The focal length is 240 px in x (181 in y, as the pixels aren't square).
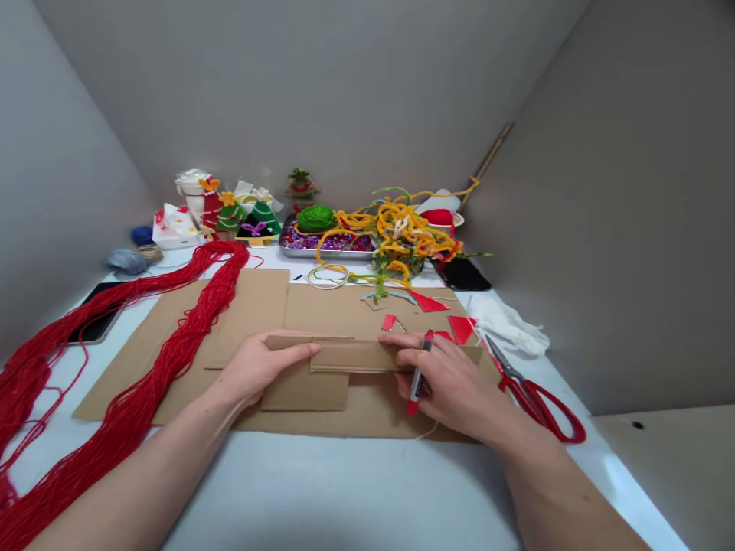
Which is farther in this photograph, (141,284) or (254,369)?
(141,284)

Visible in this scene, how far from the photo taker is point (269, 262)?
0.48 metres

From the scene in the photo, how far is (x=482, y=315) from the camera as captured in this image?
461mm

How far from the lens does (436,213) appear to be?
57.1 cm

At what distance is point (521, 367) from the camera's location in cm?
40.1

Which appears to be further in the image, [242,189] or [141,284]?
[242,189]

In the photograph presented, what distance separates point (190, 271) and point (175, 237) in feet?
0.47

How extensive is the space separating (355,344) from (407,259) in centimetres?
27.4

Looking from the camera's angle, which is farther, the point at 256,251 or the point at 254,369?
the point at 256,251

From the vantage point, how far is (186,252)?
0.45 metres

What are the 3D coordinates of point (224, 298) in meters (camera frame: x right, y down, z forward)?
(-0.237, 0.052, 0.354)

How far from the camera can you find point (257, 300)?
382 mm

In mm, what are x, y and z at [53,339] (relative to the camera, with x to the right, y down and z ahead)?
(-441, 122, 240)

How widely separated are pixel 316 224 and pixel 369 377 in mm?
409

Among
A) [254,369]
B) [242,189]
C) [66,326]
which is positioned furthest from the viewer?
[242,189]

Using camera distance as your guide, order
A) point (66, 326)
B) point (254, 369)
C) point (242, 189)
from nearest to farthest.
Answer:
point (254, 369), point (66, 326), point (242, 189)

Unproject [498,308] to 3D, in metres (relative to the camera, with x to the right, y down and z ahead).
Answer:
(0.220, 0.078, 0.488)

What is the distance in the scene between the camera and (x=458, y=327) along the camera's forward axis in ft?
1.40

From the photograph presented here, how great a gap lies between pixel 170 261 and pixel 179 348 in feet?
0.93

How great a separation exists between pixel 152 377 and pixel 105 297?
217mm

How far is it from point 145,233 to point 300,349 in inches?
19.79

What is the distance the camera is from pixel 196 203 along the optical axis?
450 mm

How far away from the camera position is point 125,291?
1.044 ft
